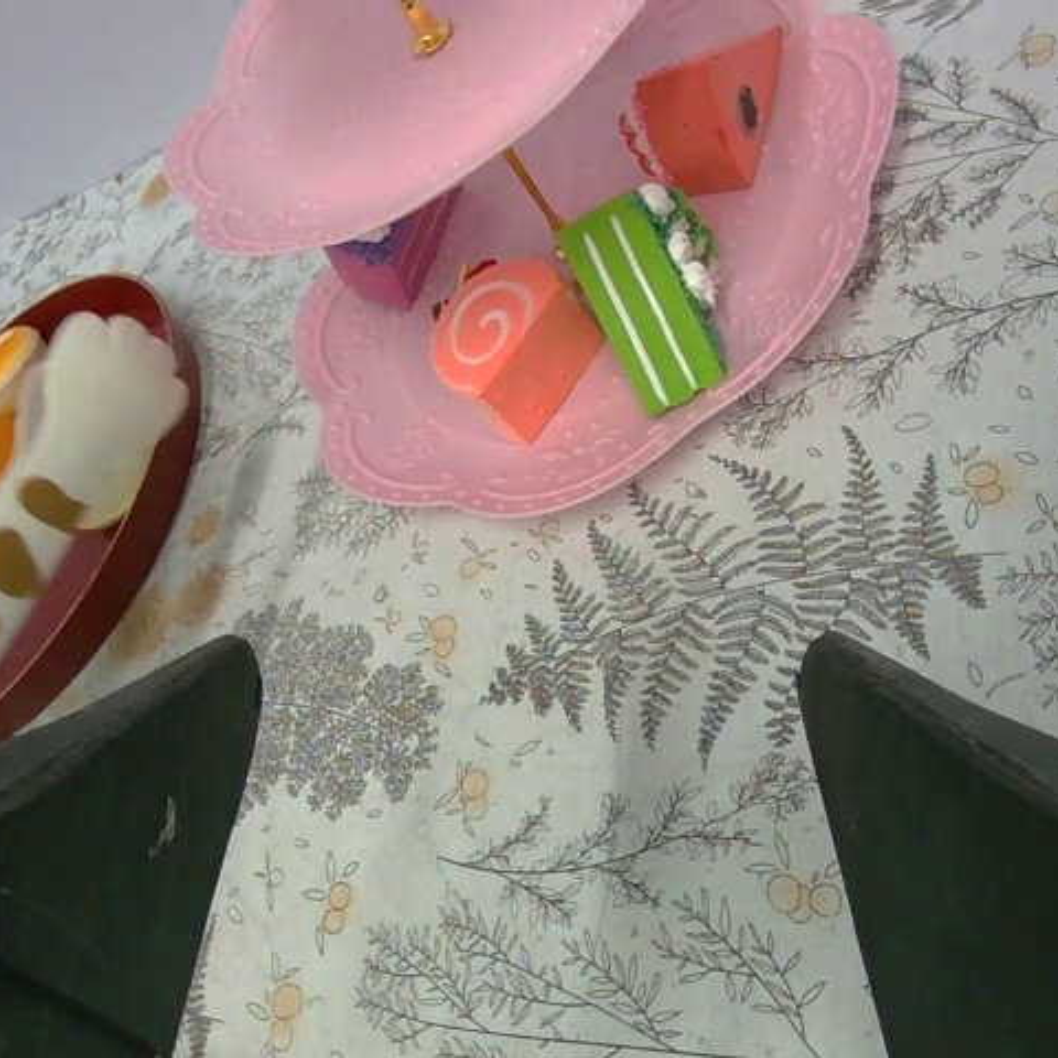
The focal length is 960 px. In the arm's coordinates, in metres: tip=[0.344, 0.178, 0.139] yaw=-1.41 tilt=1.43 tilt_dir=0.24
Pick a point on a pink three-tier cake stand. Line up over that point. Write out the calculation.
Pink three-tier cake stand: pixel (378, 109)
Spot straight below the gripper: (803, 833)
Error right in the image ≈ -0.072 m
Error up in the image ≈ 0.219 m
Image right, in the arm's axes = (cos(yaw), sin(yaw)) = (cos(-1.41), sin(-1.41)) = (0.160, -0.987)
Image up, in the arm's axes = (-sin(yaw), cos(yaw)) = (0.987, 0.160)
Move = error right × image right + error up × image up = -0.072 × (0.160, -0.987) + 0.219 × (0.987, 0.160) = (0.205, 0.106) m
Target = tip + move = (0.344, 0.178) + (0.205, 0.106) = (0.549, 0.284) m
Distance to move = √(0.205² + 0.106²) = 0.231 m
Lined up before the move (within 0.02 m)? 0.231 ≥ 0.02, so no
